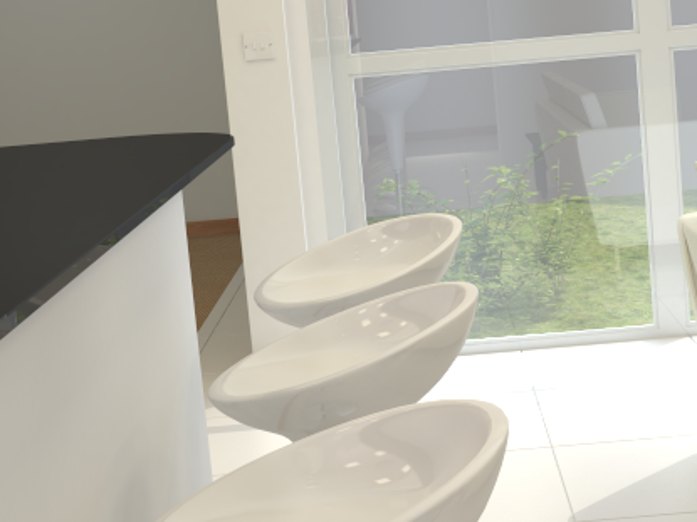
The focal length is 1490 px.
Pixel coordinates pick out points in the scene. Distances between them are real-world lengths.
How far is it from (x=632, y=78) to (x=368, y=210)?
3.94 feet

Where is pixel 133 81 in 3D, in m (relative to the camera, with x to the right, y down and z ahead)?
(-1.45, -1.22, 10.08)

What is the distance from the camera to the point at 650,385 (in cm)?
544

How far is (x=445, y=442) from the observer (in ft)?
5.76

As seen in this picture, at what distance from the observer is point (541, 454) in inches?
188

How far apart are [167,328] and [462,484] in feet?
4.79

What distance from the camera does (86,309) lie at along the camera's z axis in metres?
2.23

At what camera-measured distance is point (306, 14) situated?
5.89 m

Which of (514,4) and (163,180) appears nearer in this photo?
(163,180)

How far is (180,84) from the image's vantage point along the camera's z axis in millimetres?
10077

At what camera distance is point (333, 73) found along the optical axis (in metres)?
5.98

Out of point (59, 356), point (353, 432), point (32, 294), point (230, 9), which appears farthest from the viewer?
point (230, 9)

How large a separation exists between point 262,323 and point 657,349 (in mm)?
1589

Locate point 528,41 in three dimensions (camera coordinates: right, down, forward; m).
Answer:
(0.73, -0.89, 5.94)

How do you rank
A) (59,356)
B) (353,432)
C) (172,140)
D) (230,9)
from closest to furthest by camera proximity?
(353,432), (59,356), (172,140), (230,9)

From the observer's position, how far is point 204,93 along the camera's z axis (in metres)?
10.1

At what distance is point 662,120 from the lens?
5.96 meters

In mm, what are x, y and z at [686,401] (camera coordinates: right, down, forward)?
(1182, 493, 5180)

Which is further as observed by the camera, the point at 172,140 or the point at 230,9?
the point at 230,9

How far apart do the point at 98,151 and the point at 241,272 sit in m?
5.43

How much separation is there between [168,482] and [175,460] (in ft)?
0.29

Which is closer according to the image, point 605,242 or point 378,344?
point 378,344

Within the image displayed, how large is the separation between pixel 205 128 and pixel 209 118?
0.24 feet
